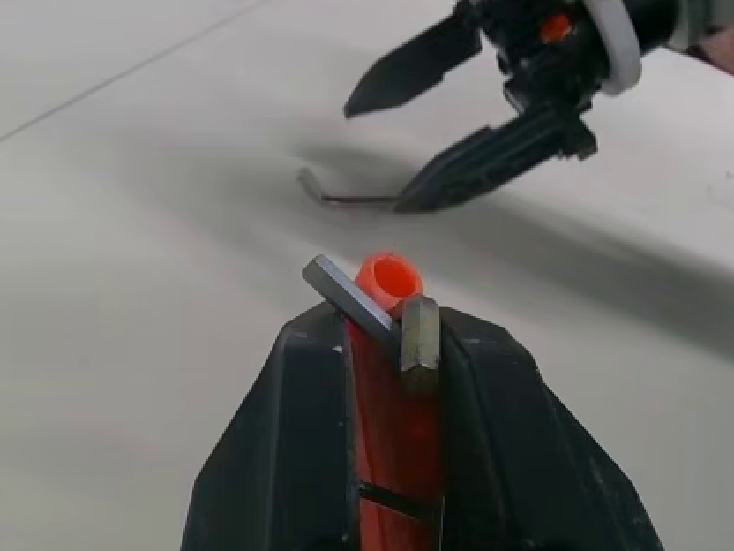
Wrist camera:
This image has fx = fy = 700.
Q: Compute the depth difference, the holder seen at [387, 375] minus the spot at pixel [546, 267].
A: -0.247 metres
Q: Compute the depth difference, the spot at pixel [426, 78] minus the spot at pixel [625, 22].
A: 0.059 metres
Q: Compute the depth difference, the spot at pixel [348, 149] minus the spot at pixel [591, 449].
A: 0.295 metres
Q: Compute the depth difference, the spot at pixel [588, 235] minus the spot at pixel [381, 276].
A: 0.268 metres
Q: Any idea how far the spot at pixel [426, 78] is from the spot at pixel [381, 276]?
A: 0.243 metres
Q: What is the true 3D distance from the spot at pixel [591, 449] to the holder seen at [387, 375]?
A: 0.026 metres
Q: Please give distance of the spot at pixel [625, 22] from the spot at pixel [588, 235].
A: 0.128 metres
